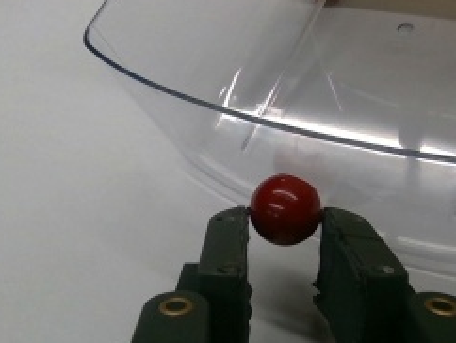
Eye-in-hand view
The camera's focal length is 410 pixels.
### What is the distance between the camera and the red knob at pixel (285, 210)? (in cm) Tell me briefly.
In camera coordinates, the red knob at pixel (285, 210) has a depth of 9.3 cm.

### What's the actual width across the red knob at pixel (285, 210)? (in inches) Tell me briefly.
The physical width of the red knob at pixel (285, 210) comes out to 0.7 in.

